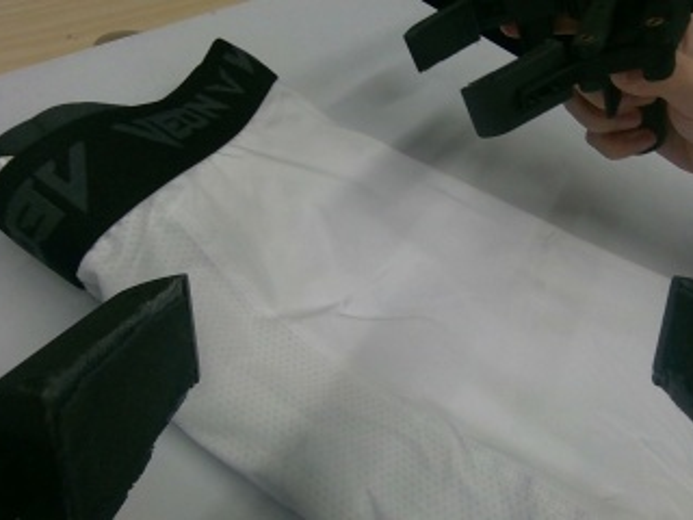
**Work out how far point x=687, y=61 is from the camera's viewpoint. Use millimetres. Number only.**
201

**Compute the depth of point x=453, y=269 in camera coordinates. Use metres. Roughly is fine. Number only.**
0.23

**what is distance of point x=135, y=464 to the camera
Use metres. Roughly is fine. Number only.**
0.07

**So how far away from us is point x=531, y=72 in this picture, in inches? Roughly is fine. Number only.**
7

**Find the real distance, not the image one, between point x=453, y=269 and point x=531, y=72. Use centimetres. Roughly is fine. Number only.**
10

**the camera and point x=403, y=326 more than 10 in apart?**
no

